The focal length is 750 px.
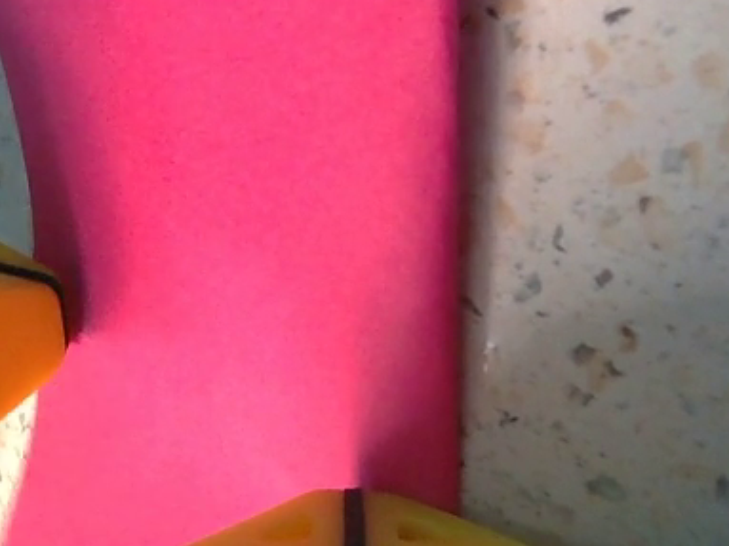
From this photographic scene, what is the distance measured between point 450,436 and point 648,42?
0.045 metres

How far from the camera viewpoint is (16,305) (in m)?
0.115

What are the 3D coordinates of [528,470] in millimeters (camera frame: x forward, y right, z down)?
(79, 17, 21)

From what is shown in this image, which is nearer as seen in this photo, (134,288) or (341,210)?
(341,210)

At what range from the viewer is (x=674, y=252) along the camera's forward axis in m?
0.064

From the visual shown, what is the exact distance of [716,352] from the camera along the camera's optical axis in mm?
63

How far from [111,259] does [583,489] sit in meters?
0.080

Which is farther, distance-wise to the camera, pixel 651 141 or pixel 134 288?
pixel 134 288

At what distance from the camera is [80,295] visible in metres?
0.127

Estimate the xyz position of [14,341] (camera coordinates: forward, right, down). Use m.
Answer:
(0.116, -0.055, 0.011)

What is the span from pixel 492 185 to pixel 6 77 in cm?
9.7

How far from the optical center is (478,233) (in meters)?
0.076

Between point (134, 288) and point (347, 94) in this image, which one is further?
point (134, 288)

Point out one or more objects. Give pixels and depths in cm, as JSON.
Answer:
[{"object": "paper", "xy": [231, 132], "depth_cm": 9.3}]

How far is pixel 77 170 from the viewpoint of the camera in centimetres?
11.9

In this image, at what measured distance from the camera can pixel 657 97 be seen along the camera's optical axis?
0.202 feet

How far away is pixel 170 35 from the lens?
0.318ft

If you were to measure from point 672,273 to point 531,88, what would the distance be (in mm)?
21
